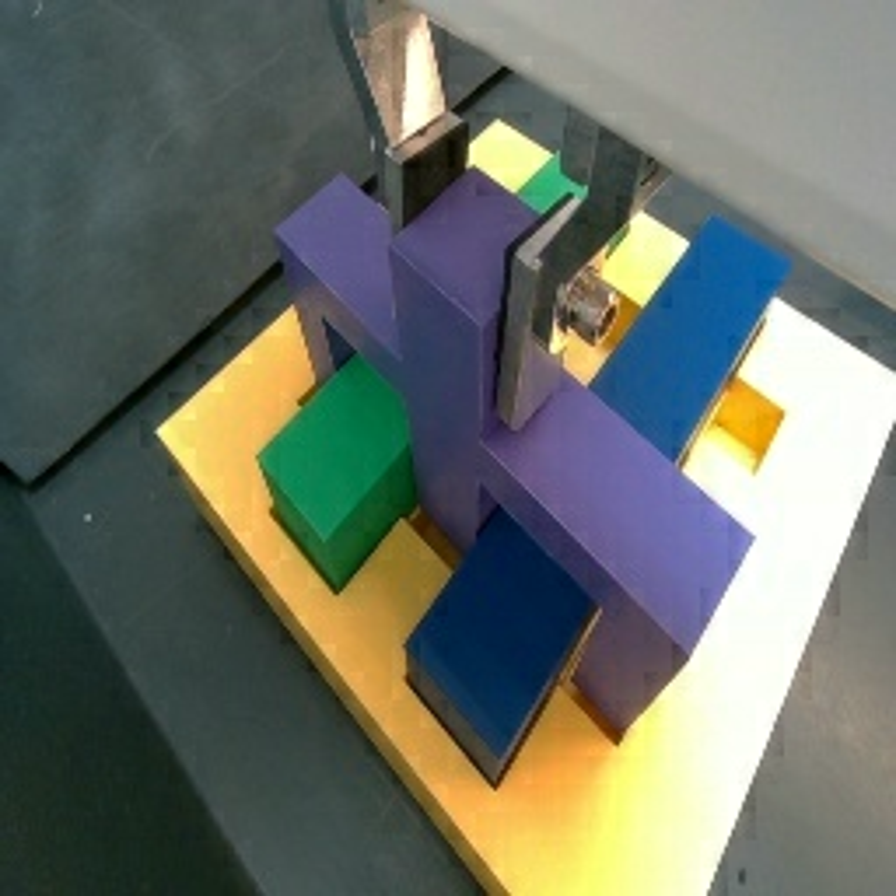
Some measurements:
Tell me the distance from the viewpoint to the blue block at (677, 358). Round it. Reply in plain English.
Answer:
The scene depth at the blue block at (677, 358) is 8 inches.
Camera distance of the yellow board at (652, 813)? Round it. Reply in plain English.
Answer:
From the viewpoint of this photo, the yellow board at (652, 813) is 7 inches away.
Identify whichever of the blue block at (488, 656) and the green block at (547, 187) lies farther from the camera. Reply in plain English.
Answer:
As for the blue block at (488, 656) and the green block at (547, 187), the farther away is the green block.
